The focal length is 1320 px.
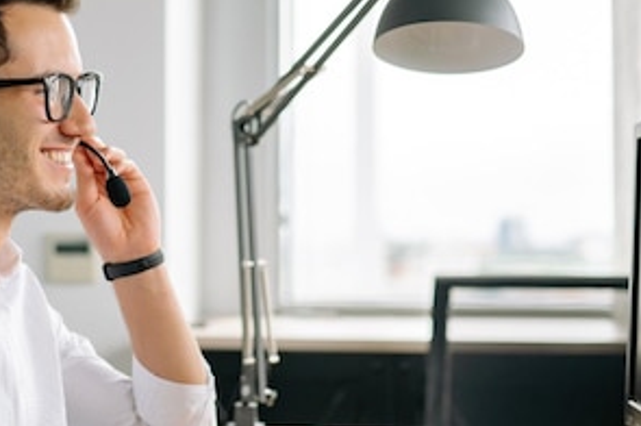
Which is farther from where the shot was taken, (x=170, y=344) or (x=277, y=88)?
(x=277, y=88)

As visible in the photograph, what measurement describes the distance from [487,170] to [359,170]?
300 mm

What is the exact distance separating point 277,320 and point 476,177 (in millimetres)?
586

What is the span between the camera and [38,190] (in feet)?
4.83

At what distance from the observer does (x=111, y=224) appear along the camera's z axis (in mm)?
1677

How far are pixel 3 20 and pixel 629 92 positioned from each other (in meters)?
1.86

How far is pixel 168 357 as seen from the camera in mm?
1623

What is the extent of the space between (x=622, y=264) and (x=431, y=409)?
89 centimetres

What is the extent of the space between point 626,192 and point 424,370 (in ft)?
2.13

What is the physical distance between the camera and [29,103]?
1.45 metres

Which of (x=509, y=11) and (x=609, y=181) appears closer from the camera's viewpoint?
(x=509, y=11)

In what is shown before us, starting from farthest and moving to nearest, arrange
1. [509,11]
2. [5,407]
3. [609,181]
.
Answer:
[609,181] > [509,11] > [5,407]

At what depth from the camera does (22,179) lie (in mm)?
1460

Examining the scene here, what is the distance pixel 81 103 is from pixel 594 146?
6.15ft

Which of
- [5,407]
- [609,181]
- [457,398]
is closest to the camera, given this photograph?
[5,407]

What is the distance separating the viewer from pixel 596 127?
3131 millimetres

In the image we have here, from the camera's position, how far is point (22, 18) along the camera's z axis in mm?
1457

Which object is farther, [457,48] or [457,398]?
[457,398]

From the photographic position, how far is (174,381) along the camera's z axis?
5.31 feet

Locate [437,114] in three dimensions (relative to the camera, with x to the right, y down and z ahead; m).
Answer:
(0.28, -0.24, 3.16)

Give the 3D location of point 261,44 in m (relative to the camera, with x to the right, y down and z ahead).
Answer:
(-0.14, -0.40, 3.14)

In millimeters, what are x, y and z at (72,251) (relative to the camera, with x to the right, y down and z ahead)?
(-517, 80, 2727)

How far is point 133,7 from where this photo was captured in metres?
2.73
